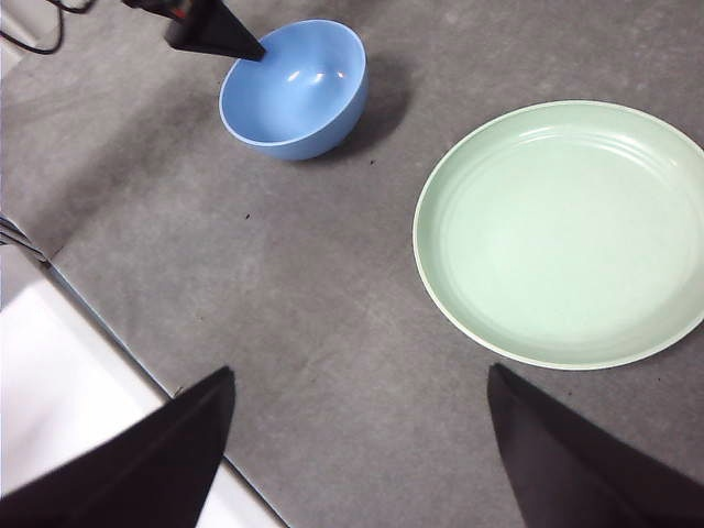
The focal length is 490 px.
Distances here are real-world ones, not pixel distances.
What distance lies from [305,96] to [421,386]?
0.297 metres

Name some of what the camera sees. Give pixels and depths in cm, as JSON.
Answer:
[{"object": "bowl", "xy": [296, 88], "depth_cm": 48.0}]

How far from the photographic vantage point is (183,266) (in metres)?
0.443

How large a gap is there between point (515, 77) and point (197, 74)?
1.113 ft

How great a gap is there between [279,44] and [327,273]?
0.741 feet

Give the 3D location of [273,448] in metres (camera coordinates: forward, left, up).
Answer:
(0.352, 0.062, -0.132)

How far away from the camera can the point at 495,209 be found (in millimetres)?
373

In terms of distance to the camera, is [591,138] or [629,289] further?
[591,138]

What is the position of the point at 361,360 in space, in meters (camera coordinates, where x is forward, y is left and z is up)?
(0.360, 0.000, -0.071)

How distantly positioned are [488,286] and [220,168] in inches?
11.10

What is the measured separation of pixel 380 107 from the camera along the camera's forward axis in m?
0.454

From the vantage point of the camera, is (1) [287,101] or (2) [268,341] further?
(1) [287,101]

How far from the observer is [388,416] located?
338 millimetres

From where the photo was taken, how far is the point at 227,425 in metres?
0.117

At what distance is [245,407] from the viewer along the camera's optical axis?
37.1cm

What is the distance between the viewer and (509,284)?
1.139 feet

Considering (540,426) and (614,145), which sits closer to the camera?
(540,426)

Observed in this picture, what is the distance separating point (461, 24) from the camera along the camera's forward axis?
46.4 centimetres
